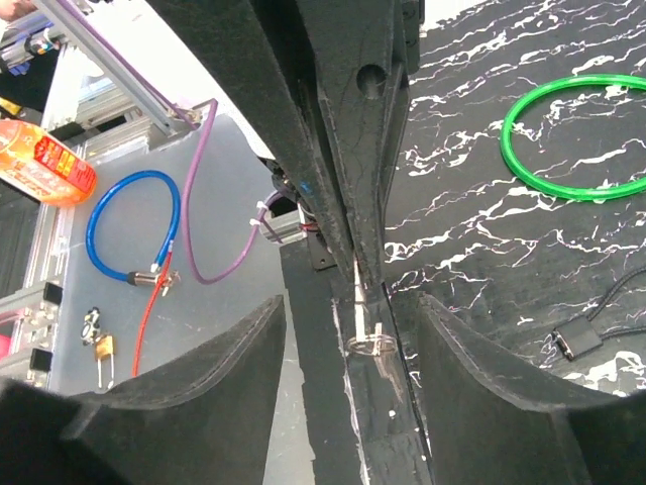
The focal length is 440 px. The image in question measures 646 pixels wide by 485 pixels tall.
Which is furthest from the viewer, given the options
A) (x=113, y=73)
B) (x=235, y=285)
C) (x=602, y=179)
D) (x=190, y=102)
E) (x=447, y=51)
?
(x=190, y=102)

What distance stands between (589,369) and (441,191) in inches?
10.29

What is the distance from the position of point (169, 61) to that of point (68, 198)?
0.296m

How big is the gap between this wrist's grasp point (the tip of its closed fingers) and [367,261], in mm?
19

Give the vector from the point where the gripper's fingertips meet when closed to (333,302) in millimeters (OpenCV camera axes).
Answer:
(11, 54, 384)

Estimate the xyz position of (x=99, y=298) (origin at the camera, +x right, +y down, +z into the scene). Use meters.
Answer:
(-0.337, 0.085, 0.684)

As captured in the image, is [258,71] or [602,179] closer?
[258,71]

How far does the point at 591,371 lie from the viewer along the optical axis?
1.301 ft

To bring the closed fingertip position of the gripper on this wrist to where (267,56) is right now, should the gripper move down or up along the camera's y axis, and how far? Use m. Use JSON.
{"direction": "up", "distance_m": 0.064}

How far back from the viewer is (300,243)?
0.593m

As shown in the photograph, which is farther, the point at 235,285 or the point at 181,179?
the point at 181,179

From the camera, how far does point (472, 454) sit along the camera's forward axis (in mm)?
73

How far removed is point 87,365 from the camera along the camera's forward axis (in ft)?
2.077

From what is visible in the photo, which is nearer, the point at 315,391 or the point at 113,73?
the point at 315,391

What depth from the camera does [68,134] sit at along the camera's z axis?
926 mm

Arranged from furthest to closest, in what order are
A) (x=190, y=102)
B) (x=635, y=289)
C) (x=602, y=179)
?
(x=190, y=102)
(x=602, y=179)
(x=635, y=289)

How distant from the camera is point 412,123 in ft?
2.023

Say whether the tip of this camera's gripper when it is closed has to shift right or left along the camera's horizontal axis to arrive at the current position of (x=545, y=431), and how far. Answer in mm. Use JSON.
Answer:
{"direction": "right", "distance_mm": 21}

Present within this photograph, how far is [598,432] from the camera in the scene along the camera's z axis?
4.1 centimetres

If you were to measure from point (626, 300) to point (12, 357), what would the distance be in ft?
2.641

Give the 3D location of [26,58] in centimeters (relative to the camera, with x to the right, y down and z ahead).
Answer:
(-71.2, -44.4, 110.5)

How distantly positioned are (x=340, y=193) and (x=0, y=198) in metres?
2.867

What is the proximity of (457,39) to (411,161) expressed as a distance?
23.1 centimetres

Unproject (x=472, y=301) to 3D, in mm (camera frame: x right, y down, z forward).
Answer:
(165, 65, 470)

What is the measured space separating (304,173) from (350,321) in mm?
397

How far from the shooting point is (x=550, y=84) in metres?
0.550

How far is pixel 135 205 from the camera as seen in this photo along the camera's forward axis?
2.465 feet
